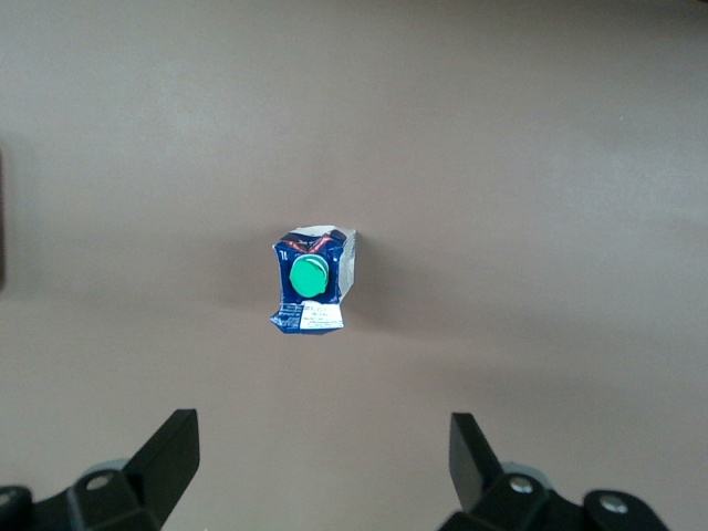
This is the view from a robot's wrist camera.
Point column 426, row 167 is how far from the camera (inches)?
Approx. 20.5 in.
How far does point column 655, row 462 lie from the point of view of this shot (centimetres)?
Approx. 57.0 cm.
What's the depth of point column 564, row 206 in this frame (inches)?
Approx. 20.6 in.
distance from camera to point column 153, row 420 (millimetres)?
Approx. 587 mm.
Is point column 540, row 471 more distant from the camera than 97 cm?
Nope.
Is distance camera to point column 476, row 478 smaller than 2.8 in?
Nope.
